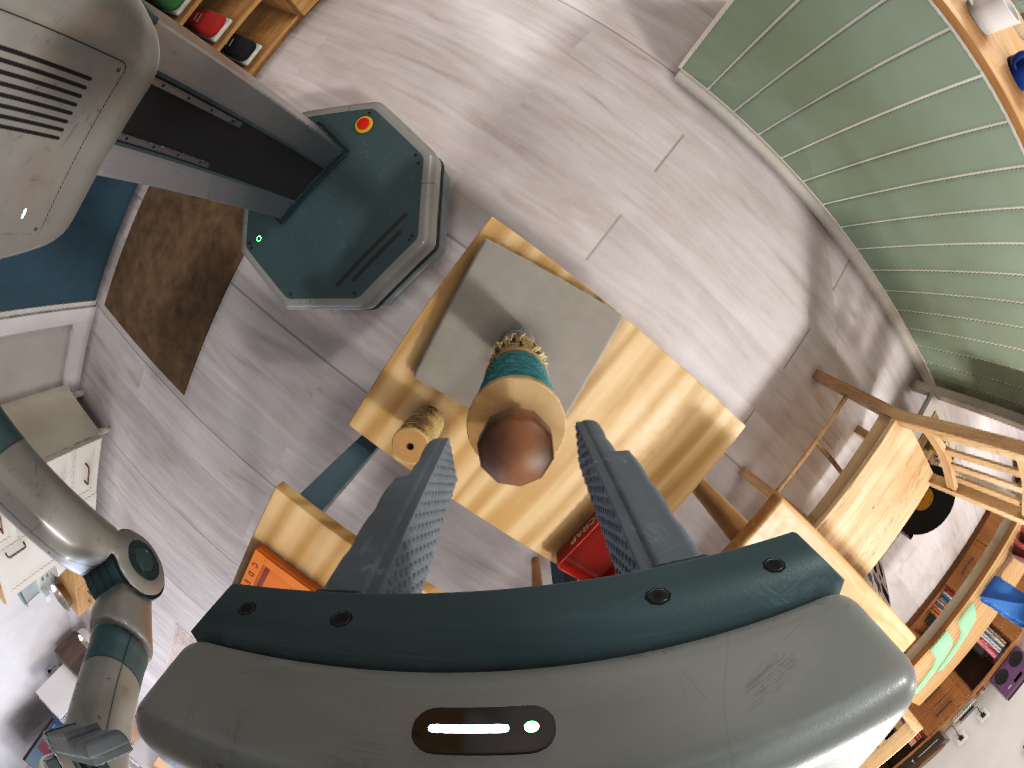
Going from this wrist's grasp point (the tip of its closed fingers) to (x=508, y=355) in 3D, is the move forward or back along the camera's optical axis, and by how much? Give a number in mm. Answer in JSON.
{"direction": "forward", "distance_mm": 141}

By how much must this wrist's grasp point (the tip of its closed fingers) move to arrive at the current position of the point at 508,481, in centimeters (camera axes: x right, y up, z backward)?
(-0.3, -1.5, -0.1)

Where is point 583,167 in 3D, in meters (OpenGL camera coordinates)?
(0.213, 0.644, -1.108)

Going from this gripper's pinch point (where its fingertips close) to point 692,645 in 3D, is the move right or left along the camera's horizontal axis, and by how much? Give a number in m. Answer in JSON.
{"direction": "right", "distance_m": 0.026}

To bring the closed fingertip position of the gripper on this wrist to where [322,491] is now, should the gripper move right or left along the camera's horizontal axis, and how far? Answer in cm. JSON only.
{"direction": "left", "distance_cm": 28.1}

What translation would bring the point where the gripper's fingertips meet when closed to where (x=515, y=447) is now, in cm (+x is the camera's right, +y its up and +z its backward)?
(0.0, 0.3, 0.7)

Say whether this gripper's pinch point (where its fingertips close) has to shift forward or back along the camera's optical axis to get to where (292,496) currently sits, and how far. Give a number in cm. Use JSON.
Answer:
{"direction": "forward", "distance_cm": 26.9}

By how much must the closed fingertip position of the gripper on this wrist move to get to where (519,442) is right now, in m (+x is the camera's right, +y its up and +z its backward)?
(0.002, 0.006, 0.007)

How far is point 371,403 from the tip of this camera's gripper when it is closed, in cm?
55.0

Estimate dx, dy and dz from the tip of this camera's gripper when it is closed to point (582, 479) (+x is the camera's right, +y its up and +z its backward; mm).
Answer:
(124, -136, -515)

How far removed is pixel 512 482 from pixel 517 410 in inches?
1.45

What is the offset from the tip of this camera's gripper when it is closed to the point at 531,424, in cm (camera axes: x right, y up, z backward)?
(0.8, 1.4, 0.5)

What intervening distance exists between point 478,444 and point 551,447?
3.6 cm

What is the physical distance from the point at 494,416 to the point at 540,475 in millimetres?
38

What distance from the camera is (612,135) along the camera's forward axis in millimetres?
1083

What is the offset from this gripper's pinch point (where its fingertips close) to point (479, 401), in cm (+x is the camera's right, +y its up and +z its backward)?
(-2.1, 2.4, -3.8)

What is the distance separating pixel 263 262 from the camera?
92.3cm

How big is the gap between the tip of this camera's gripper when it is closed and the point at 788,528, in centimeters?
58.5

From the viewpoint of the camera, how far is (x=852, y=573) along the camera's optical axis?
1.841ft

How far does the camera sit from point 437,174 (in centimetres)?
91.9
